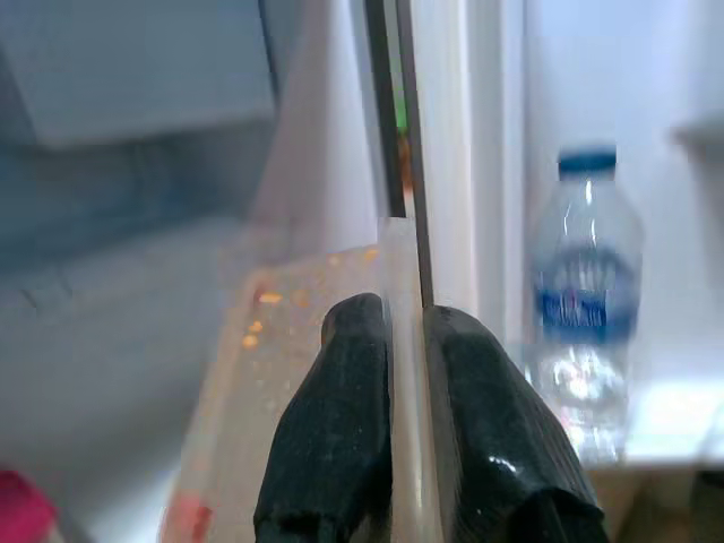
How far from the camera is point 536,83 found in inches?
11.42

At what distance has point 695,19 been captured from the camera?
26.5cm

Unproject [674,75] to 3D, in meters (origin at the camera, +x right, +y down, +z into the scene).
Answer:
(0.188, -0.121, 0.278)

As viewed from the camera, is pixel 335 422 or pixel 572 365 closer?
pixel 335 422

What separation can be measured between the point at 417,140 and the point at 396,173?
0.034 meters

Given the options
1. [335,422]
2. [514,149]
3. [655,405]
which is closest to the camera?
[335,422]

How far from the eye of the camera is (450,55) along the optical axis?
0.283 meters

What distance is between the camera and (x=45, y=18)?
0.868 feet

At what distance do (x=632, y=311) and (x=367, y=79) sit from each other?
0.240 metres

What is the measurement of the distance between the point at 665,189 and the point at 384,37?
218 millimetres

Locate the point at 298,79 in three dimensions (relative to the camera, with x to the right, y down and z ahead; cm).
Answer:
(-5.9, -16.2, 38.2)

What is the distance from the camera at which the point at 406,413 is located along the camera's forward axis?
0.073m

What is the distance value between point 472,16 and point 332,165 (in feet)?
0.563

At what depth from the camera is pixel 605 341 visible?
0.929 feet

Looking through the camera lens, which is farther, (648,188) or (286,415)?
(648,188)

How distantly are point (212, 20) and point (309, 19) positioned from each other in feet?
0.236

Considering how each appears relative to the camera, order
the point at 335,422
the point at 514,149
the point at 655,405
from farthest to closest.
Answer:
1. the point at 655,405
2. the point at 514,149
3. the point at 335,422

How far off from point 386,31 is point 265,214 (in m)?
0.235

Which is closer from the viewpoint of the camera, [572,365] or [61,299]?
[572,365]

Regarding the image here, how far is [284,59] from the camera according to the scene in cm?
37.6

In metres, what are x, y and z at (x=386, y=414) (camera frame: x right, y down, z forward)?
(0.003, 0.020, 0.065)

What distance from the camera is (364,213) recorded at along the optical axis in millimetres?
393

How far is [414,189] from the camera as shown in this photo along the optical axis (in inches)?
13.77
